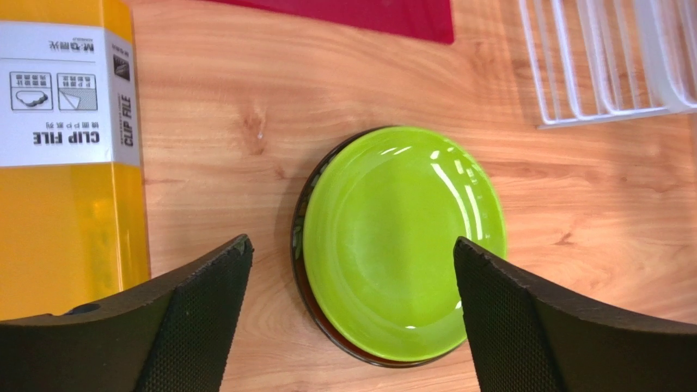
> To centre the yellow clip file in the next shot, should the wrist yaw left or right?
left
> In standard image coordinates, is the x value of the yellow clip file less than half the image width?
yes
